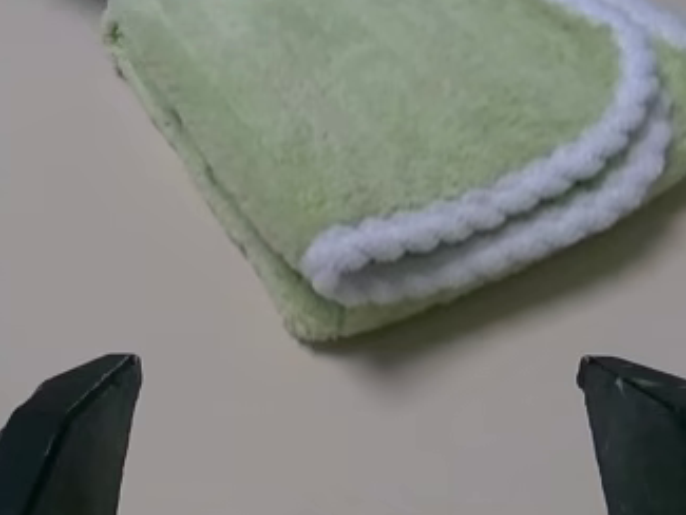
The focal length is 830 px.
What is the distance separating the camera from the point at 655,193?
0.23 m

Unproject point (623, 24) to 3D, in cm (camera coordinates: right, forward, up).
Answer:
(7.7, 24.2, 6.4)

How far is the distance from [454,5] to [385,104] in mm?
55

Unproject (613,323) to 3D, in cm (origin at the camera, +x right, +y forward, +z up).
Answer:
(6.6, 20.8, -1.7)

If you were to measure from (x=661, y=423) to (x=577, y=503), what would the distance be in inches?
3.11

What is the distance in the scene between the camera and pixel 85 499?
0.318ft

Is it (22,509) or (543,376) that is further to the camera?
(543,376)

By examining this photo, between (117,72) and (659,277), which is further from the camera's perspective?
(117,72)

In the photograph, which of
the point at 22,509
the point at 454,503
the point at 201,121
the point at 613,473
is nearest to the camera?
the point at 22,509

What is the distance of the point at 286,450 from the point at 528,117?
0.351 ft

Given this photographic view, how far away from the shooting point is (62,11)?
1.103 ft

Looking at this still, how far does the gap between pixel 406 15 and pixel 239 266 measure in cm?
9.5

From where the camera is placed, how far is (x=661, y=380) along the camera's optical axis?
111mm

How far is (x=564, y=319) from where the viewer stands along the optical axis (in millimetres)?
209

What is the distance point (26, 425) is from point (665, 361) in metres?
0.15

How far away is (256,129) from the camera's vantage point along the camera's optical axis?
8.89 inches

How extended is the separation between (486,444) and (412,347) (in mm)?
31

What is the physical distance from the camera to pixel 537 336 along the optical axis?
0.20m

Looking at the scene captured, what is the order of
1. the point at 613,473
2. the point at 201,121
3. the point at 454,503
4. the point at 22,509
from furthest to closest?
the point at 201,121
the point at 454,503
the point at 613,473
the point at 22,509

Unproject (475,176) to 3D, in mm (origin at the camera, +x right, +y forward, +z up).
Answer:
(33, 210, 20)

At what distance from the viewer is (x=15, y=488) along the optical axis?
0.08 m

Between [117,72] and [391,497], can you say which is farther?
[117,72]

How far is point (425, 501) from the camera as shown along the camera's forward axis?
0.17 metres
